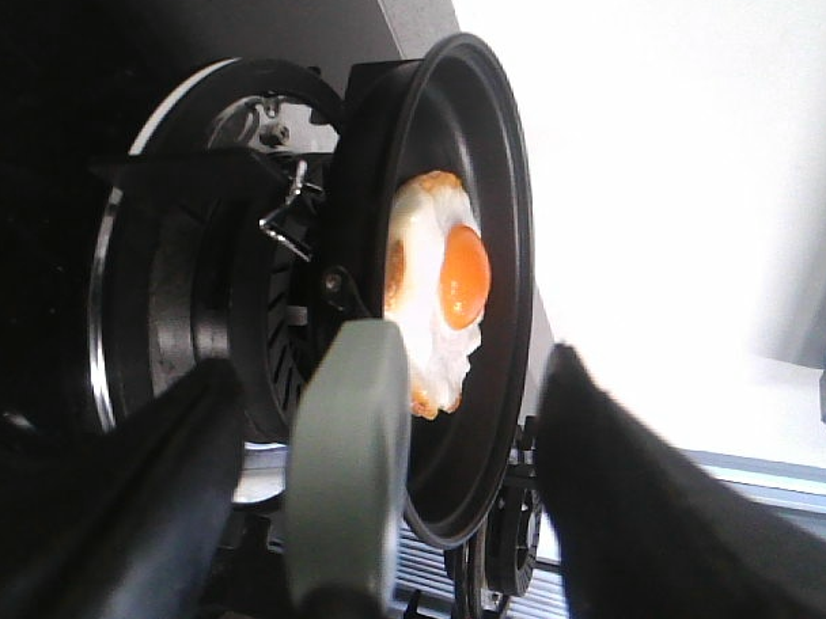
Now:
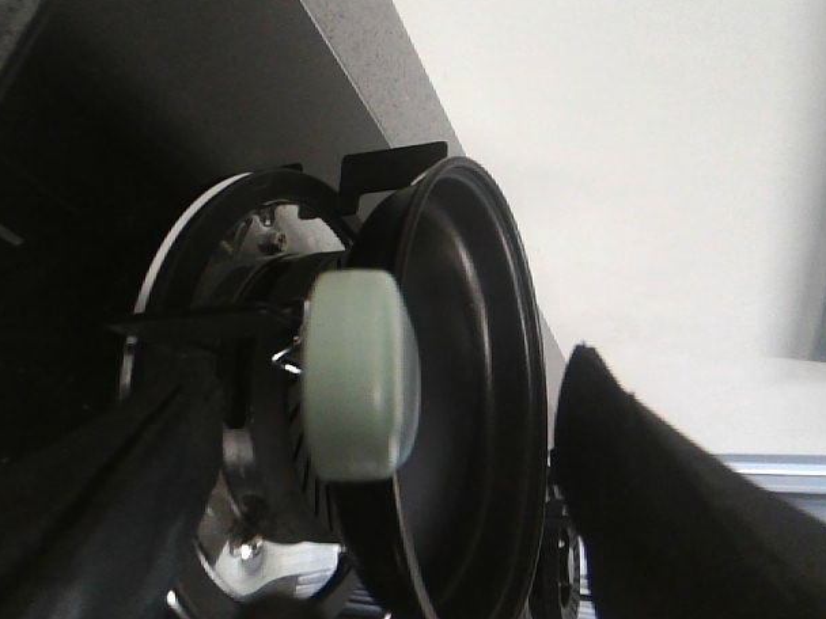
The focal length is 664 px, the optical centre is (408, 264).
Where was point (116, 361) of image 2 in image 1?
[95, 220]
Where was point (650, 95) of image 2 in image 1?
[678, 62]
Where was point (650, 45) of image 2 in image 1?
[686, 7]
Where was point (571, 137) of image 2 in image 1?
[592, 98]
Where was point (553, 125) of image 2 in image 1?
[576, 82]
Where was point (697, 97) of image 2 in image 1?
[726, 70]
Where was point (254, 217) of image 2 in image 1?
[258, 107]
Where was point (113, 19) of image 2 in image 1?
out of view
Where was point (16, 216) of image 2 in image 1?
[8, 42]
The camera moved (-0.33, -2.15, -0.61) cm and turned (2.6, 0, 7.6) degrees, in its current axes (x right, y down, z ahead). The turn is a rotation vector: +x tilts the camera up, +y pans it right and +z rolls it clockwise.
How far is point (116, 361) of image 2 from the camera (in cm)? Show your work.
In image 1: (95, 220)
Lens distortion: small
With the camera's turn undone = (95, 220) rotated by (-2.6, 0, -7.6) degrees = (94, 292)
Parallax in y = 292 - 361 = -69 px
Pixels from centre = 292 - 264 = 28 px
Depth = (focal length × move down - pixels from centre × move ahead) / parallax = (664 × (-2.15) - 28 × (-0.61)) / (-69) = (-1427.6 - (-17.08)) / (-69) = -1410.52 / (-69) = 20.4 cm
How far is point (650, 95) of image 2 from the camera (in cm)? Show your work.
In image 1: (678, 62)
Lens distortion: small
With the camera's turn undone = (678, 62) rotated by (-2.6, 0, -7.6) degrees = (648, 61)
Parallax in y = 61 - 95 = -34 px
Pixels from centre = 61 - 264 = -203 px
Depth = (focal length × move down - pixels from centre × move ahead) / parallax = (664 × (-2.15) - (-203) × (-0.61)) / (-34) = (-1427.6 - 123.83) / (-34) = -1551.43 / (-34) = 45.6 cm
